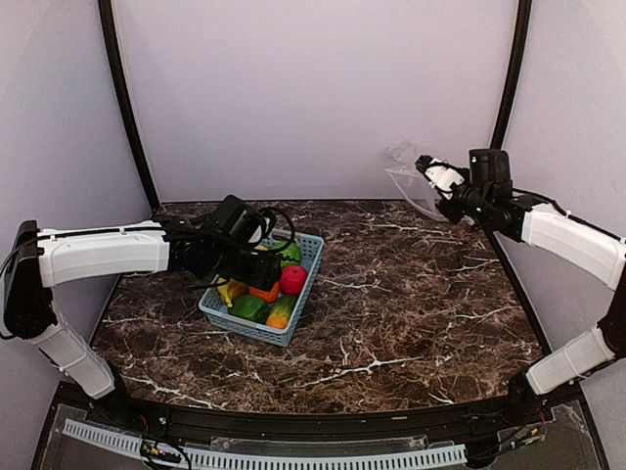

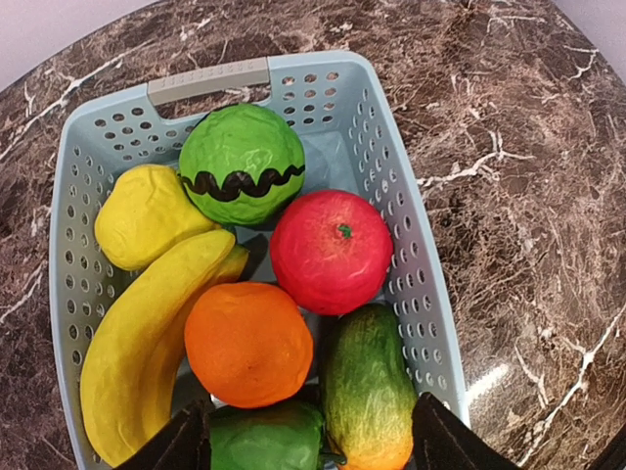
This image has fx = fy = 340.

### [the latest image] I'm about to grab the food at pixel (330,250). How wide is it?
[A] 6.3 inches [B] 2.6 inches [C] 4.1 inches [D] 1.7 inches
[B]

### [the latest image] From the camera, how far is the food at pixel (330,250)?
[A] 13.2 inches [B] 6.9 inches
[B]

